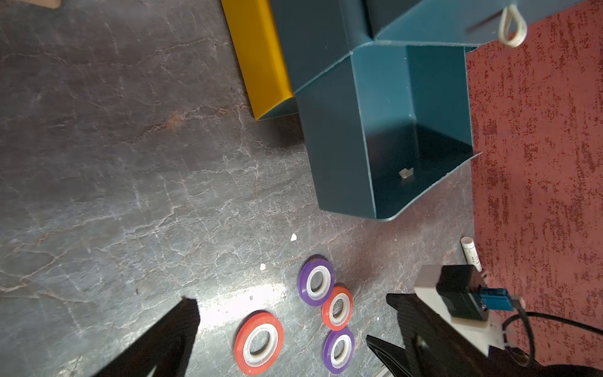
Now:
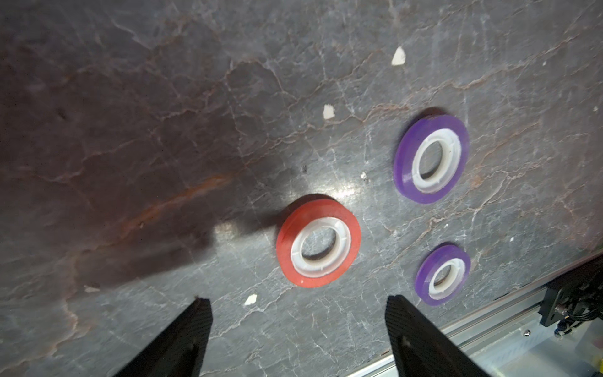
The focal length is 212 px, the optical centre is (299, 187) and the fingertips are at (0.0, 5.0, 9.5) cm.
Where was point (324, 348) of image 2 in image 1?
out of view
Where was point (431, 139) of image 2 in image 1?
[315, 270]
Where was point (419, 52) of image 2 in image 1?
[302, 233]
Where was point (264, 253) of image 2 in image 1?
[226, 355]
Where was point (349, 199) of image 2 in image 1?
[275, 310]
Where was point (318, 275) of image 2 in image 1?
[260, 365]
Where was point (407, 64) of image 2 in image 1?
[297, 239]
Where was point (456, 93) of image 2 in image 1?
[323, 246]
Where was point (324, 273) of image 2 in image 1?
[263, 362]
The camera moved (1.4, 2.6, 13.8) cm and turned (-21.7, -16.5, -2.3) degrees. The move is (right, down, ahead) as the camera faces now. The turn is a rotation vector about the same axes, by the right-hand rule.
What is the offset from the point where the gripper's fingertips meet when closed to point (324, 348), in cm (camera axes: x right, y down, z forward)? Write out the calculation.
Same point in image 1: out of view, so can't triangulate
Depth: about 17.1 cm
Right of the camera: about 2.1 cm
Down from the camera: about 12.2 cm
From the fingertips = (right, down, depth) - fingertips = (2.1, 12.2, 17.1) - (0.0, 5.0, 9.5) = (2.1, 7.2, 7.6) cm
Between the fingers? no
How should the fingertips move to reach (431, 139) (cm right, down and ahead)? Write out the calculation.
Same point in image 1: (315, 270)
Lens distortion: small
Corrected for the turn = (315, 270) rotated by (21.7, 16.5, 2.3) degrees = (375, 189)
Parallax in x = 375 - 431 = -56 px
Pixels from centre = 375 - 299 = 76 px
Depth = (focal length * move right - pixels from centre * move ahead) / parallax = (212 * 1.4 - 76 * 13.8) / (-56) = (296.8 - 1048.8) / (-56) = -752 / (-56) = 13.4 cm
Right of the camera = (x - centre x) * depth / focal length = (431 - 299) * 13.4 / 212 = 8.3 cm
Down from the camera = (y - centre y) * depth / focal length = (139 - 187) * 13.4 / 212 = -3.0 cm
From the fingertips = (right, down, depth) - fingertips = (8.3, -3.0, 13.4) - (0.0, 5.0, 9.5) = (8.3, -8.0, 3.9) cm
Between the fingers? no
